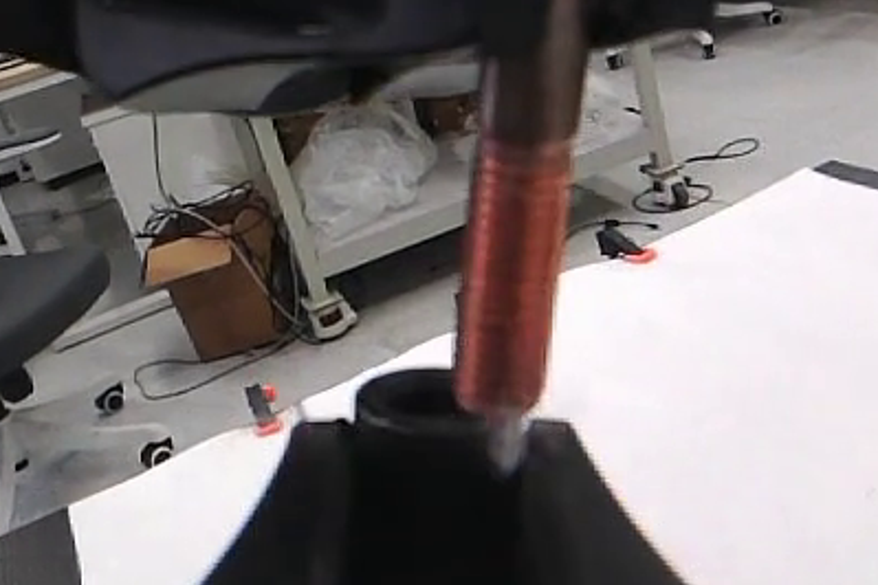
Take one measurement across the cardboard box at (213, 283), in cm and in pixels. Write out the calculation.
True size ≈ 25.1 cm
Endpoints: (151, 288), (256, 280)
Size in pixels = √((256 − 151)² + (288 − 280)²) = 105 px
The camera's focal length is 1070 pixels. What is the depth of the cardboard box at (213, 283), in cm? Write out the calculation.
Depth = focal length × true size ÷ size in pixels = 1070 × 25.1 ÷ 105 = 255.8 cm
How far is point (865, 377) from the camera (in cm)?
58.4
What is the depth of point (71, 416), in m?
2.626
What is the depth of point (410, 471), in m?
0.101
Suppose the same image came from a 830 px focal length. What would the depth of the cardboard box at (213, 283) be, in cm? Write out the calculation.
Depth = focal length × true size ÷ size in pixels = 830 × 25.1 ÷ 105 = 198.4 cm
